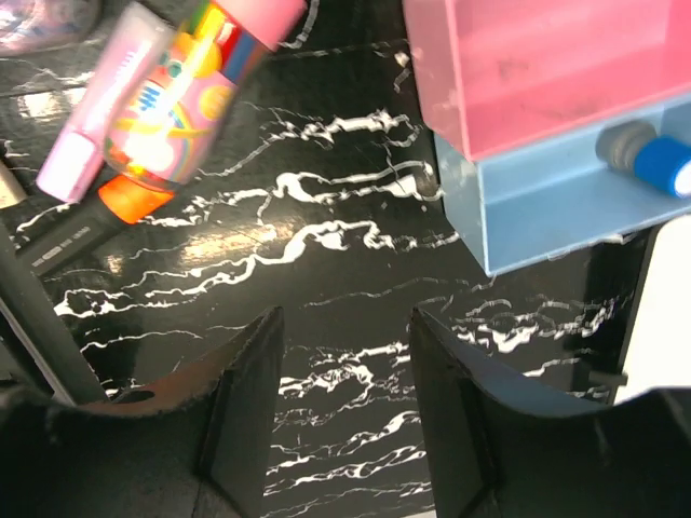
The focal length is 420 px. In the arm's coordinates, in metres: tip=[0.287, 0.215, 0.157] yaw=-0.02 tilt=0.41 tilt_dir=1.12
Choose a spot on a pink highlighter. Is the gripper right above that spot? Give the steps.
Pink highlighter: at (143, 35)
Spot straight below the gripper: (306, 185)
Error right in the image ≈ -0.078 m
Error up in the image ≈ 0.089 m
Image right, in the arm's axes = (cos(yaw), sin(yaw)) = (cos(-0.02), sin(-0.02)) = (1.000, -0.020)
Image up, in the arm's axes = (-sin(yaw), cos(yaw)) = (0.020, 1.000)
Move = error right × image right + error up × image up = -0.078 × (1.000, -0.020) + 0.089 × (0.020, 1.000) = (-0.076, 0.091) m
Target = tip + move = (0.287, 0.215) + (-0.076, 0.091) = (0.211, 0.306) m
Distance to move = √((-0.076)² + 0.091²) = 0.119 m
Lined up (within 0.02 m)? 0.119 ≥ 0.02, so no
